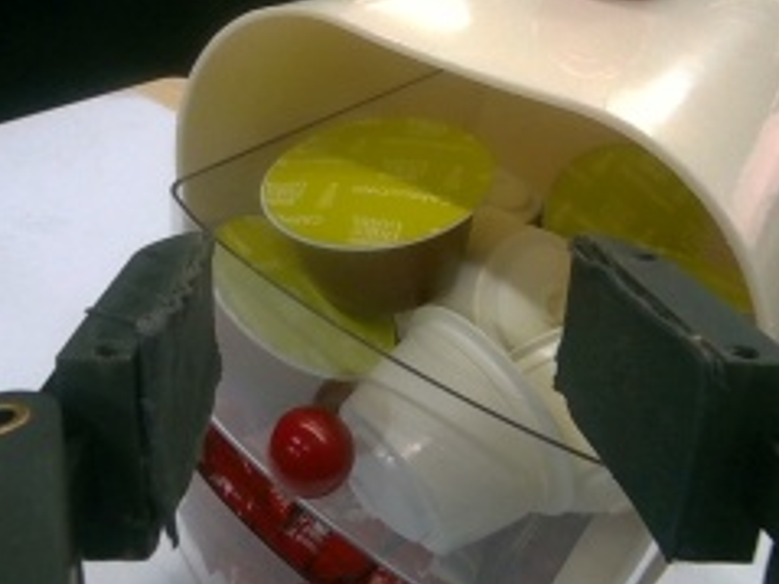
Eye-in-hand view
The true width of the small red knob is 1.6 cm.
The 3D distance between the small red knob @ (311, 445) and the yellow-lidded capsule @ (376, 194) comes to 5.6 cm.
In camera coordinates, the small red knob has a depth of 13.3 cm.
